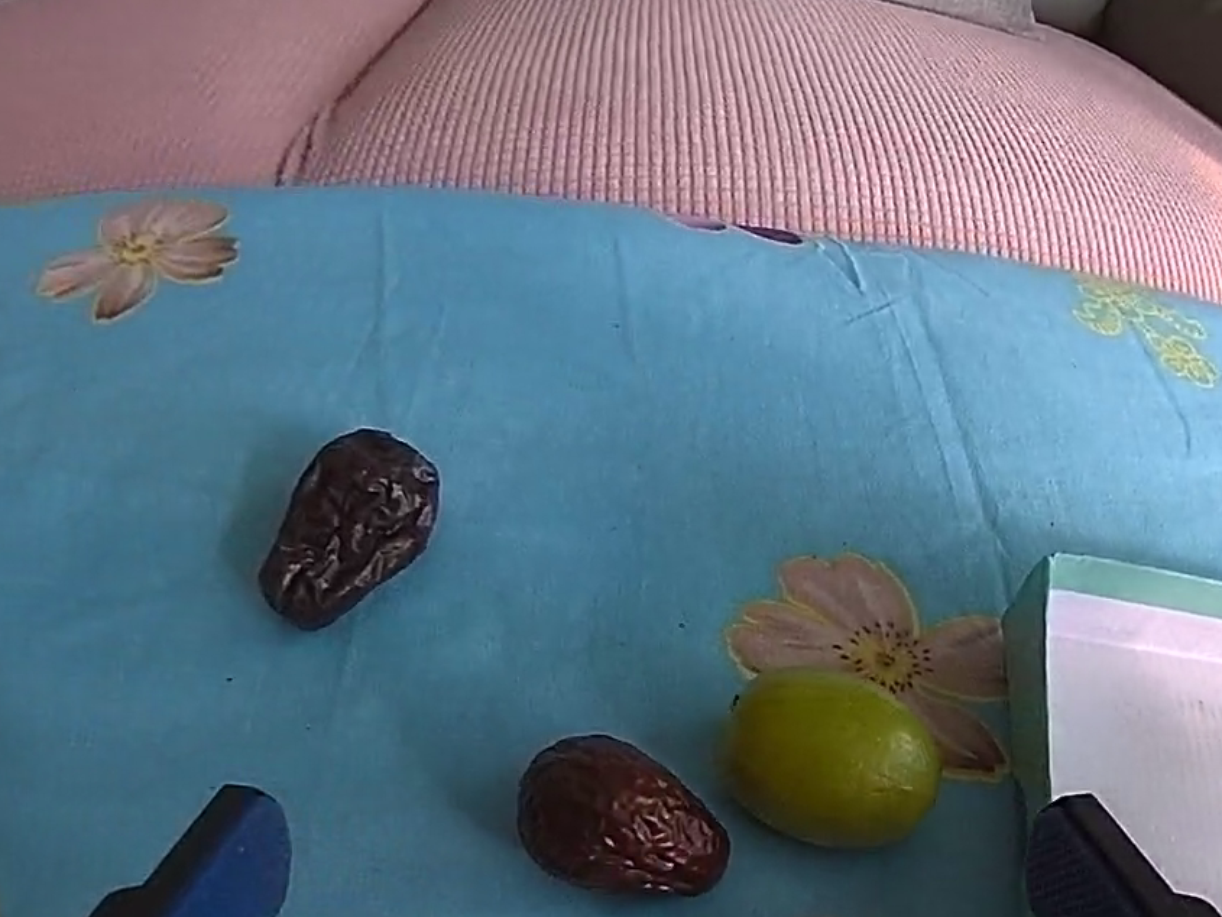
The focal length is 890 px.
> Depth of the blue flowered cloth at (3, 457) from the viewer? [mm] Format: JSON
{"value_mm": 233}
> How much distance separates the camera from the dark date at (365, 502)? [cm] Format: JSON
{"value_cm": 21}
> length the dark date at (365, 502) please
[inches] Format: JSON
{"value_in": 2}
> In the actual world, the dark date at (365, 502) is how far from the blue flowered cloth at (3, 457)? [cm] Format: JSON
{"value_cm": 14}
